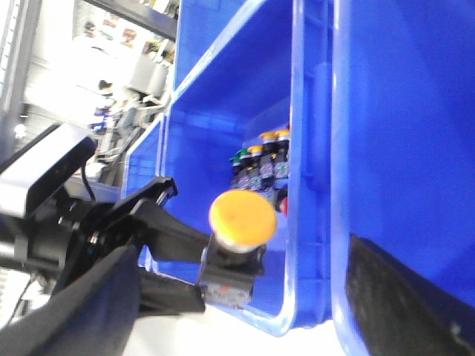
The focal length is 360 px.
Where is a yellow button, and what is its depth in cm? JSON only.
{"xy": [243, 218], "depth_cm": 18.9}
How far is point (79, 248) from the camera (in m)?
0.24
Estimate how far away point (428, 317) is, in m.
0.07
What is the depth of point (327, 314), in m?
0.26
